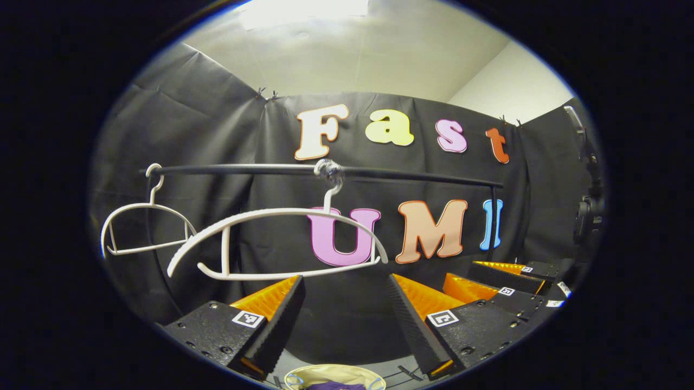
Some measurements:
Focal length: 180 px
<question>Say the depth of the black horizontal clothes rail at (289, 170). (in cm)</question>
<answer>That's 22.0 centimeters.</answer>
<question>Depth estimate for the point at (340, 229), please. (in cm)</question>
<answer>Roughly 66.4 centimeters.</answer>
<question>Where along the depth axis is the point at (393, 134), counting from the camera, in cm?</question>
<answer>Close to 69.5 centimeters.</answer>
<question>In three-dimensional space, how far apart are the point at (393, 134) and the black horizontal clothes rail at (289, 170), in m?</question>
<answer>About 0.618 meters.</answer>
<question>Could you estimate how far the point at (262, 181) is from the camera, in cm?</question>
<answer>It's 72.3 centimeters away.</answer>
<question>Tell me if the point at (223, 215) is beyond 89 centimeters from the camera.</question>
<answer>no</answer>
